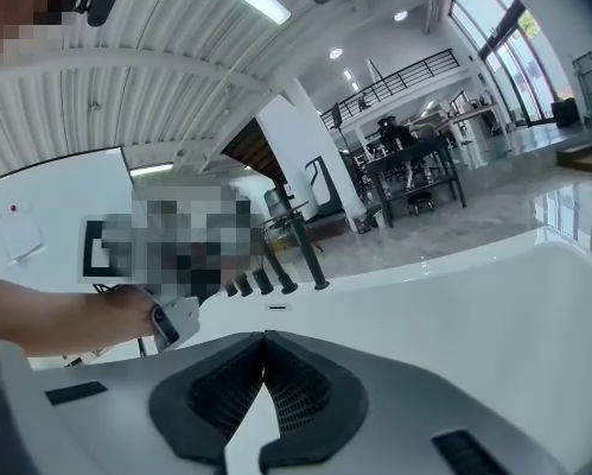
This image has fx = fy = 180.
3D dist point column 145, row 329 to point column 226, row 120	4.08 meters.
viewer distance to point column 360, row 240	2.45 meters.
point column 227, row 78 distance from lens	1.90 meters.
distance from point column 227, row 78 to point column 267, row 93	0.87 meters.
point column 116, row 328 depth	0.12 meters.
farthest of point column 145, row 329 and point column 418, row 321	Point column 418, row 321.
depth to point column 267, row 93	2.59 meters.
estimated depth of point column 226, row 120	3.13 meters.
